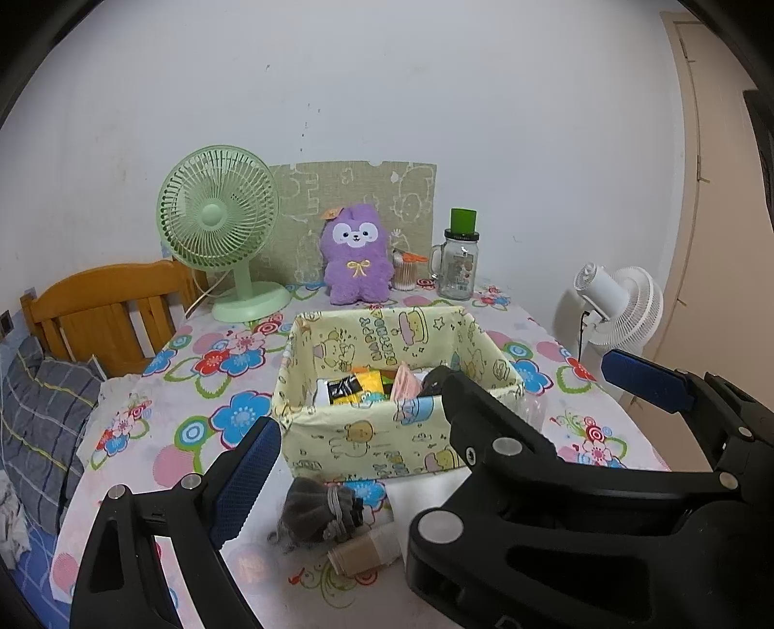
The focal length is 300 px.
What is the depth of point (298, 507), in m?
0.19
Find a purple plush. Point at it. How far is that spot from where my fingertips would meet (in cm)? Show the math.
Where the fingertips would meet: at (389, 415), depth ≈ 13.1 cm
Purple plush: at (353, 241), depth ≈ 55.7 cm
Ahead = object depth - fingertip depth = 55.7 - 13.1 = 42.6 cm
Right of the fingertips ≈ -7.1 cm
Down from the fingertips ≈ -22.4 cm
Total distance = √(ahead² + right² + down²) = √(42.6² + (-7.1)² + (-22.4)²) = 48.7 cm
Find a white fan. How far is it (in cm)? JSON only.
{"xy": [627, 300], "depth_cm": 61.8}
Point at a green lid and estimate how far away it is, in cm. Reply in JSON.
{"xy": [463, 219], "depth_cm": 53.5}
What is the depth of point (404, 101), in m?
0.51
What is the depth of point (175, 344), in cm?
43.3
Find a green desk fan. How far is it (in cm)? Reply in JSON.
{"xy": [218, 202], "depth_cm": 36.2}
